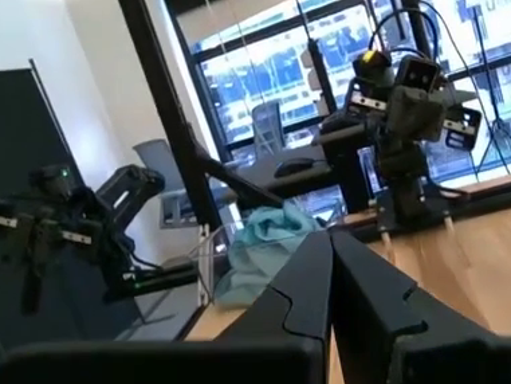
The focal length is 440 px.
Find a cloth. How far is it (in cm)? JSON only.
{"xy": [267, 241], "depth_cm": 63.8}
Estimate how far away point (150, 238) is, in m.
3.773
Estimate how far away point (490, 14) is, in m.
3.474
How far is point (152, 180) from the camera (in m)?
1.088
